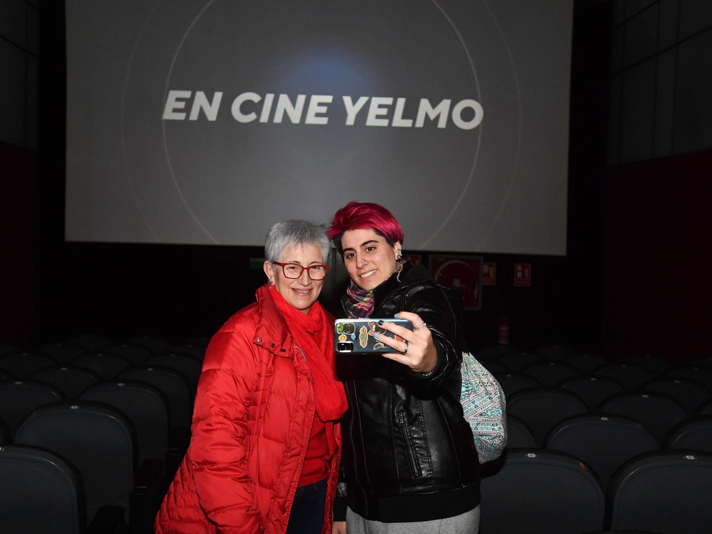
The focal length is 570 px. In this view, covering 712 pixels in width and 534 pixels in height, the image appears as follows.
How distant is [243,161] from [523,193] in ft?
11.6

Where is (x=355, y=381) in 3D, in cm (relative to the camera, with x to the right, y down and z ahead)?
(0, 31, 156)

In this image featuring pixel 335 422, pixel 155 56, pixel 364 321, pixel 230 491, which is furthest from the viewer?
pixel 155 56

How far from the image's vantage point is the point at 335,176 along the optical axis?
7.17 metres

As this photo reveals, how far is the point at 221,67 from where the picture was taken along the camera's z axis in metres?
7.01

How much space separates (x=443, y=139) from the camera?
283 inches

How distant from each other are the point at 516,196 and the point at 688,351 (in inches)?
129

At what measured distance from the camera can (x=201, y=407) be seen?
59.1 inches

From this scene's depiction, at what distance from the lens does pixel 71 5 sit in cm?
682

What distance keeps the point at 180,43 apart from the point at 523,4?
4192mm

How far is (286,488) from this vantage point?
5.26 feet

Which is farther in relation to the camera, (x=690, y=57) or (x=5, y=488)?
(x=690, y=57)

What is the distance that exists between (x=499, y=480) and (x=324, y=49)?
6.17 metres

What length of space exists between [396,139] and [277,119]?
1.51 meters

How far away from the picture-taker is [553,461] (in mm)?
1973

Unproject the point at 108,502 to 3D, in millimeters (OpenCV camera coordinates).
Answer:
(-1228, 1166, 2835)

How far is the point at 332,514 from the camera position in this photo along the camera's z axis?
6.08 feet

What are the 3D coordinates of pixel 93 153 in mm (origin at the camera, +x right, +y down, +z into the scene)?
(-3205, -1388, 6968)

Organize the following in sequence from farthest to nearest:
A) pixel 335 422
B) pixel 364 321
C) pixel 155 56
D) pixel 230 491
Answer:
pixel 155 56, pixel 335 422, pixel 230 491, pixel 364 321

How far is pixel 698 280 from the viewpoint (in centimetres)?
773

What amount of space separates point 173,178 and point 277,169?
1.27 m

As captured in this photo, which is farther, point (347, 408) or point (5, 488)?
point (5, 488)

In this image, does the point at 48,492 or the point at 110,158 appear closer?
the point at 48,492
